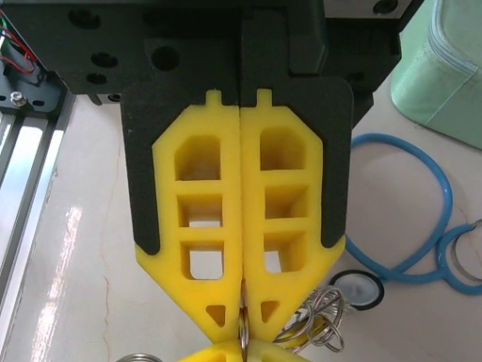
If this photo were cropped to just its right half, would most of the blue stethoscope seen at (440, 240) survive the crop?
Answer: Yes
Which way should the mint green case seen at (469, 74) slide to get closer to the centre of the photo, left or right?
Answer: Left
